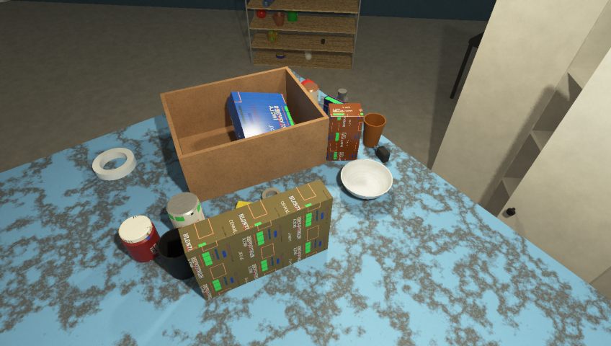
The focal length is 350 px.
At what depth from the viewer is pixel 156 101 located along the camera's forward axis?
261.9 centimetres

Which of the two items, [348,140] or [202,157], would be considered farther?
[348,140]

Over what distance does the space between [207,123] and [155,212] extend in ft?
1.136

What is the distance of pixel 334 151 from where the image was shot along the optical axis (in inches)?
40.97

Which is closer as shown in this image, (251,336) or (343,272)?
(251,336)

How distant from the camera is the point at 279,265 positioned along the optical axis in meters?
0.800

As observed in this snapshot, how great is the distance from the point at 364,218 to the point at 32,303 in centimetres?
78.1

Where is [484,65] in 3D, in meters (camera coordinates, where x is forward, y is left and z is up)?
(1.455, -0.748, 0.450)

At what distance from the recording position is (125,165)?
101.2 cm

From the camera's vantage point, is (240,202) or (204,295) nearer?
(204,295)

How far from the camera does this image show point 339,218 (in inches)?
36.12

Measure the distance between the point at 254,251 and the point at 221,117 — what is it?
22.57 inches

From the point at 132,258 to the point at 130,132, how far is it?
0.505 metres

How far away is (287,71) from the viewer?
1112 mm

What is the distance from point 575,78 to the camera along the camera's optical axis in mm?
1242

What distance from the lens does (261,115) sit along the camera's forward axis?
1032 mm

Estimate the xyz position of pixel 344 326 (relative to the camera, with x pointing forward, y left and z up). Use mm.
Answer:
(725, -80, -319)
